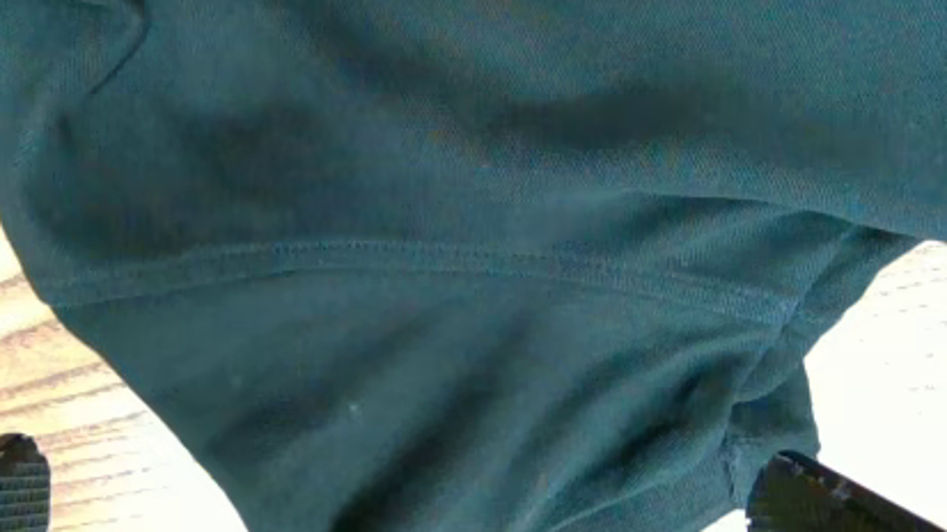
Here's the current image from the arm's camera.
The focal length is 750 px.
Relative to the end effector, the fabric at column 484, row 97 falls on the right.
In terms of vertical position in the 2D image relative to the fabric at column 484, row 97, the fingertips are further down.
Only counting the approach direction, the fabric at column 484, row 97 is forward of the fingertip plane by 0.097m.
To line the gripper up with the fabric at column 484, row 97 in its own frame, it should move 0.019m right and 0.021m up.
